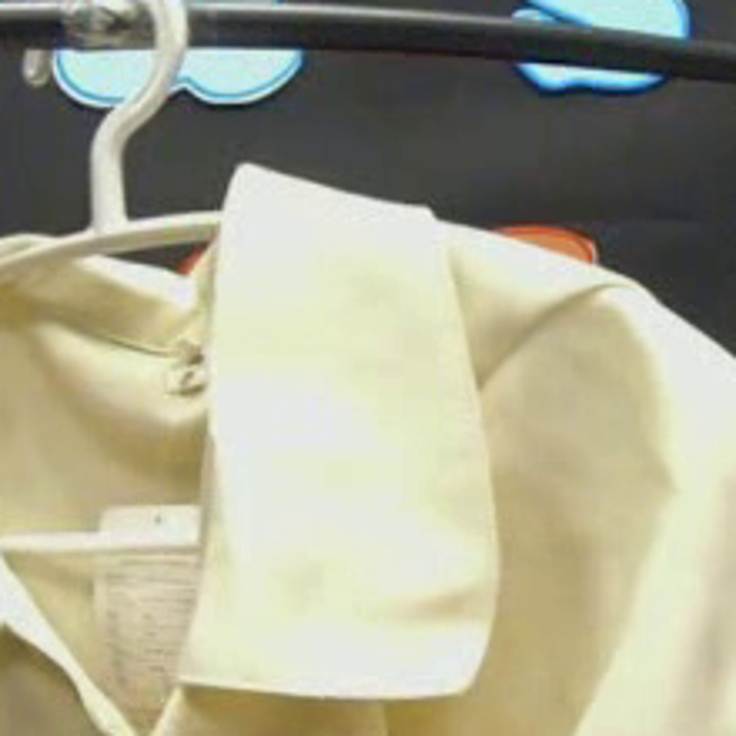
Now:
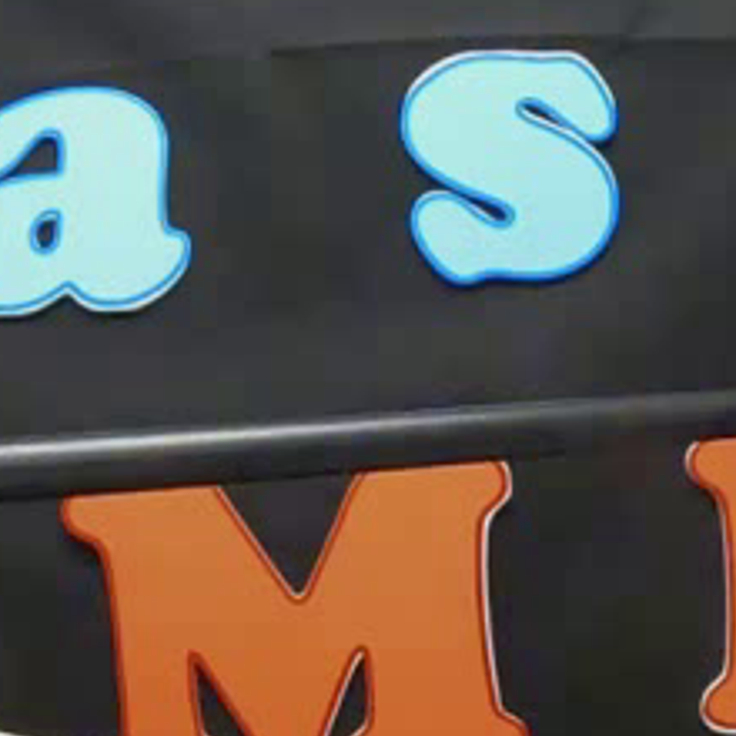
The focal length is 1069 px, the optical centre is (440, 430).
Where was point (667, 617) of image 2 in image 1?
hidden
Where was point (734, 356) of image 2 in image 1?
out of view
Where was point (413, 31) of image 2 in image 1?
out of view
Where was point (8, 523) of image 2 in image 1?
hidden
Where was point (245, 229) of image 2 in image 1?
[355, 38]
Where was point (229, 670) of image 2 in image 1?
hidden
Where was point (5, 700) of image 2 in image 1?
hidden
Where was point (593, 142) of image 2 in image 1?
out of view
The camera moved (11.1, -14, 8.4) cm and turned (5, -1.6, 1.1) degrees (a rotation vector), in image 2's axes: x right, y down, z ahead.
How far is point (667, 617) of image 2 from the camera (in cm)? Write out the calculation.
In image 1: hidden, so can't triangulate
Estimated depth ~ 89.7 cm
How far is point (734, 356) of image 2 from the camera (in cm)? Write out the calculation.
In image 1: out of view, so can't triangulate
Estimated depth ~ 92.8 cm
